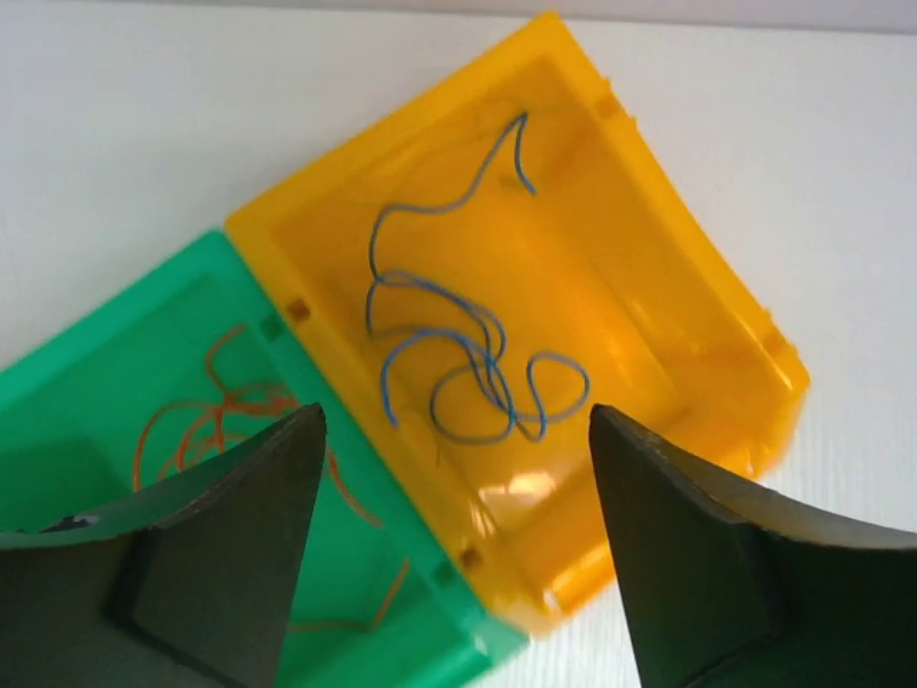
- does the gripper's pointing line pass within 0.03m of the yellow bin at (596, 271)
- Nope
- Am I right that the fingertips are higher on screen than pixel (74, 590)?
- Yep
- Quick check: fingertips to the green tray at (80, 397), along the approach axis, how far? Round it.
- 0.03m
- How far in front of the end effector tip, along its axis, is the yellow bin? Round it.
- 0.10m
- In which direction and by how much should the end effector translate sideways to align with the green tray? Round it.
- Left 0.13m
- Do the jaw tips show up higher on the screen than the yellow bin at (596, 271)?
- Nope
